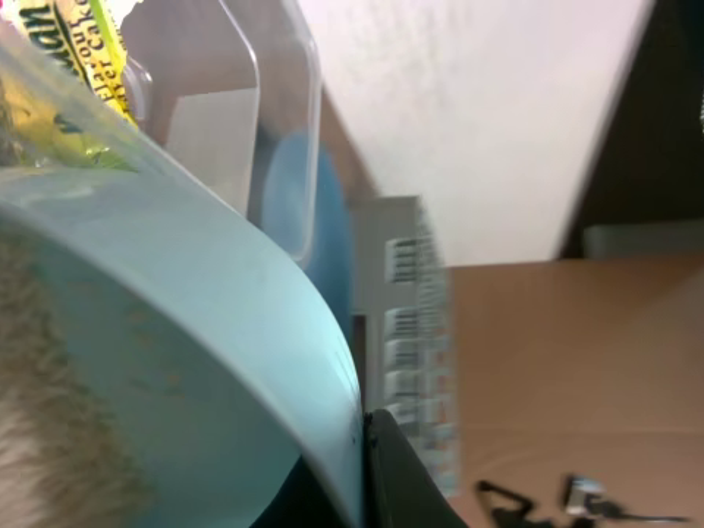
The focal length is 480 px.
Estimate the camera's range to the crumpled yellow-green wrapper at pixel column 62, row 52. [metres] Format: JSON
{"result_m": 0.157}
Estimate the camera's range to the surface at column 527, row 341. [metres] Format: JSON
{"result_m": 1.171}
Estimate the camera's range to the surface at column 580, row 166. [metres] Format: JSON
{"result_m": 0.774}
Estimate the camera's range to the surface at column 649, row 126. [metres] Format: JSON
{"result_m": 0.756}
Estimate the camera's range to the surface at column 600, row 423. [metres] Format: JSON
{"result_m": 1.064}
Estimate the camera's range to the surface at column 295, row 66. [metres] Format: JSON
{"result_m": 0.252}
